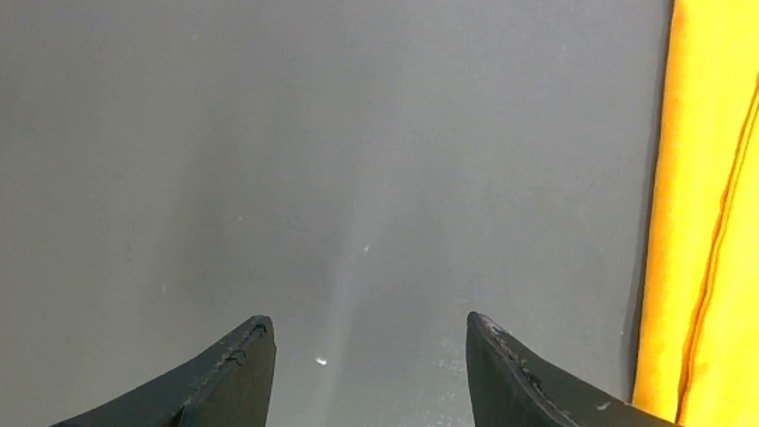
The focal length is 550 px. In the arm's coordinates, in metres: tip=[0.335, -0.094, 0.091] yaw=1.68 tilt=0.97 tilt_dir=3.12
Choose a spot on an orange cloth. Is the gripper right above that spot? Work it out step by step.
Orange cloth: at (724, 320)
Where the gripper would land: (335, 321)
Gap right in the image: about 0.170 m
Gap up in the image: about -0.001 m
Image right, in the arm's axes = (cos(yaw), sin(yaw)) = (cos(1.68), sin(1.68)) = (-0.109, 0.994)
Image up, in the arm's axes = (-sin(yaw), cos(yaw)) = (-0.994, -0.109)
Move = gap right * image right + gap up * image up = 0.170 * (-0.109, 0.994) + (-0.001) * (-0.994, -0.109) = (-0.018, 0.169) m
Goal = tip + move = (0.335, -0.094) + (-0.018, 0.169) = (0.317, 0.075) m
Length of the move = sqrt((-0.018)^2 + 0.169^2) = 0.170 m
Lined up (within 0.02 m)? 0.170 >= 0.02, so no
